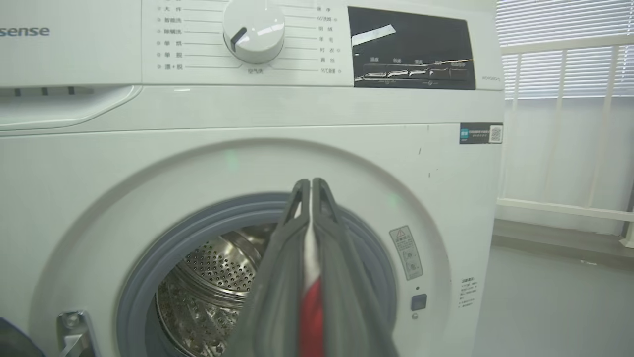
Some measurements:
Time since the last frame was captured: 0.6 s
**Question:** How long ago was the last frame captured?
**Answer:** 0.6 seconds ago

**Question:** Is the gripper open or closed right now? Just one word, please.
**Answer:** Closed

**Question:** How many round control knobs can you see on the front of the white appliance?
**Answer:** There is one round knob on its front panel.

**Question:** Tell me if the steel drum @ (212, 277) is nearer to the camera than 1000 mm.
**Answer:** yes

**Question:** How far away does the point at (222, 169) sit from the point where this was shot?
**Answer:** 249 mm

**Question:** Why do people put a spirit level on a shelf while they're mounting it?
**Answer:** A spirit level shows whether the shelf is truly horizontal before it is fixed in place.

**Question:** What's the straight distance from the steel drum @ (212, 277) over to the point at (363, 59)?
**Answer:** 683 mm

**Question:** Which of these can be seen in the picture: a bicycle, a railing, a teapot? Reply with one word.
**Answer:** Railing

